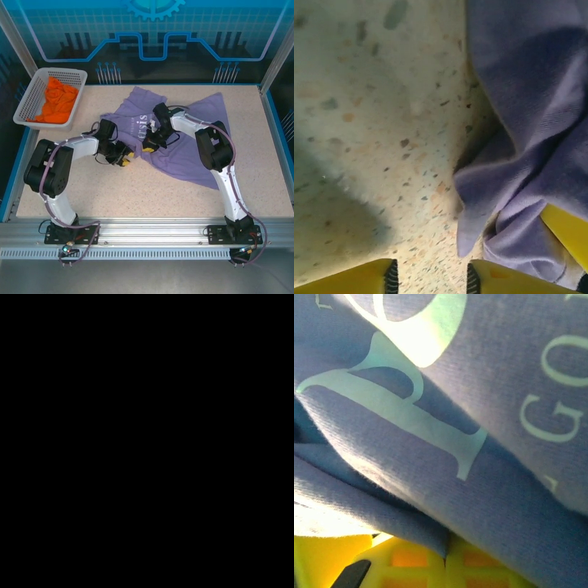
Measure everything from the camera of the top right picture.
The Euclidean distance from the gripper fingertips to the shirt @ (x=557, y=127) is 6.3 cm.
